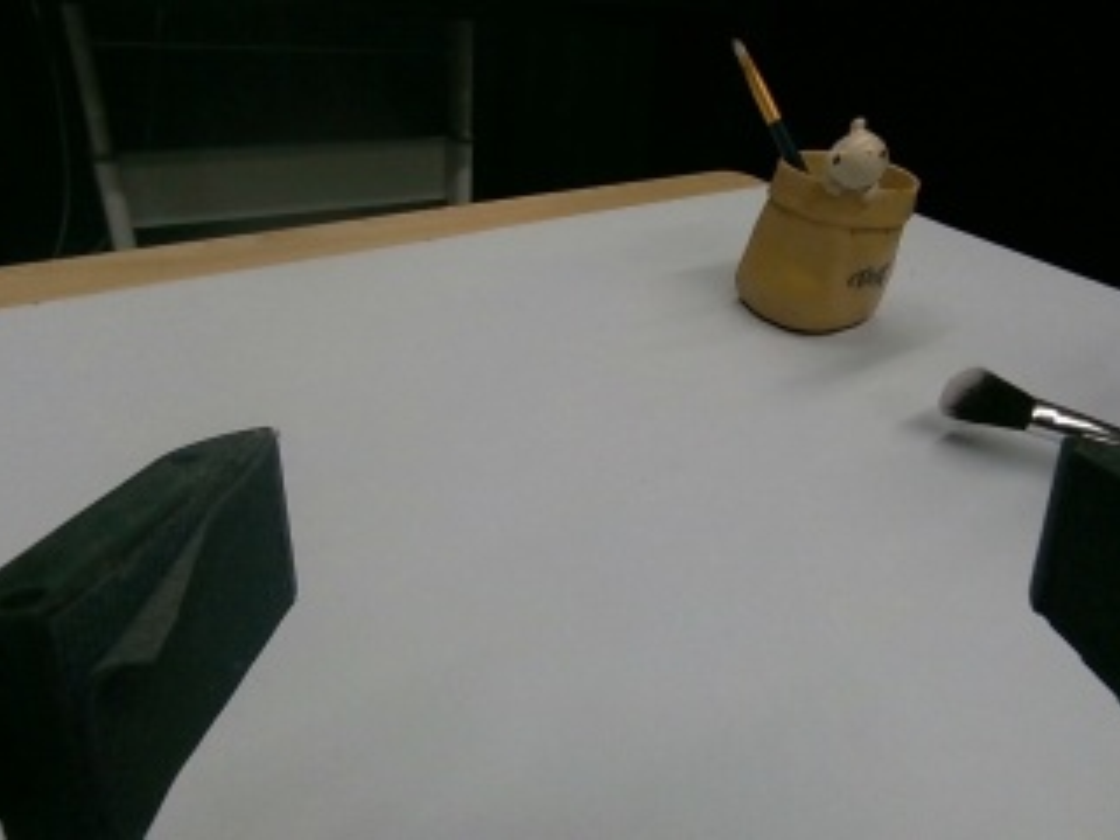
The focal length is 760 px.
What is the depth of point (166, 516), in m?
0.067
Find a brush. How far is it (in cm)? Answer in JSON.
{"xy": [792, 159], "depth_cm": 38.7}
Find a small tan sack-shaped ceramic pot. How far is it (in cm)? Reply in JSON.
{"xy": [813, 274], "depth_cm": 38.4}
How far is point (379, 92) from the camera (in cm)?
165.0
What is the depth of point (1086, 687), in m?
0.226
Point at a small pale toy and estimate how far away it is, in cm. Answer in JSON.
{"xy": [859, 152], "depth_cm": 34.6}
